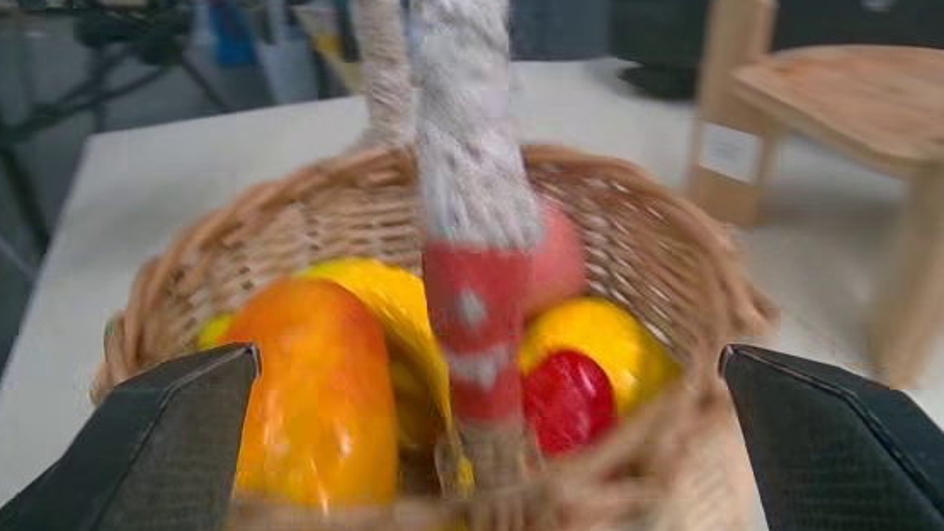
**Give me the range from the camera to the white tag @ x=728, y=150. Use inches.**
16.8 inches.

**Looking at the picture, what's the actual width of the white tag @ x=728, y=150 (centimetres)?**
3.6 centimetres.

